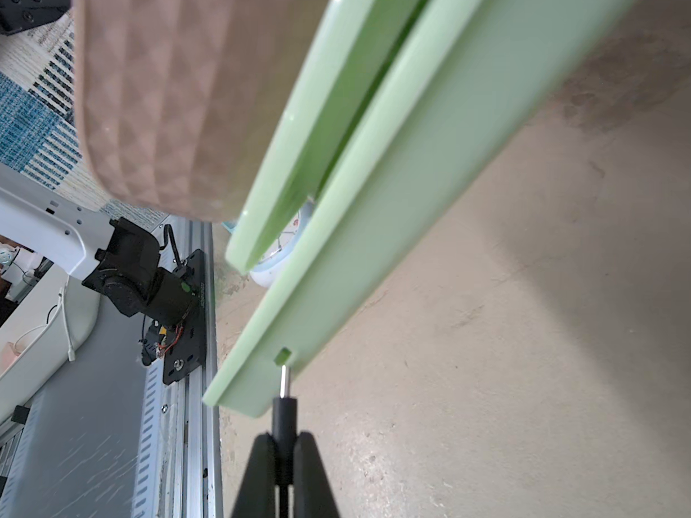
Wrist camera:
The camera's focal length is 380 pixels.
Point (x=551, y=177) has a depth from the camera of 31.9 centimeters.
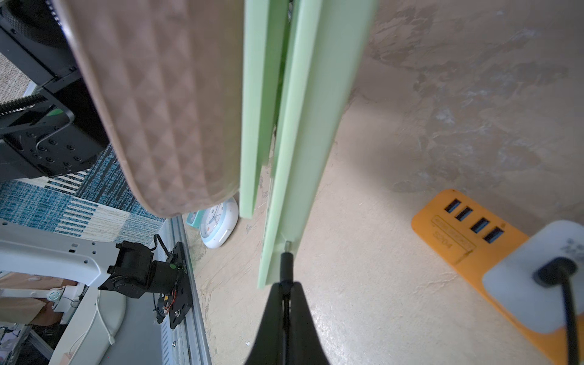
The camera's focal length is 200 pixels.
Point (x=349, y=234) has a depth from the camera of 26.1 centimeters.
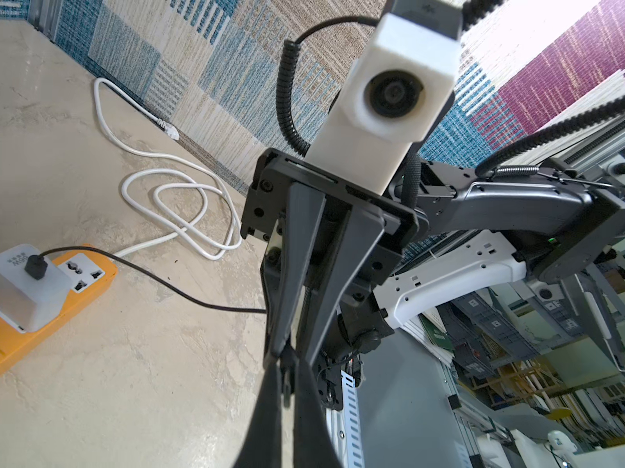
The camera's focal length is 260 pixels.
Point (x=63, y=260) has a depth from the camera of 25.4 centimeters.
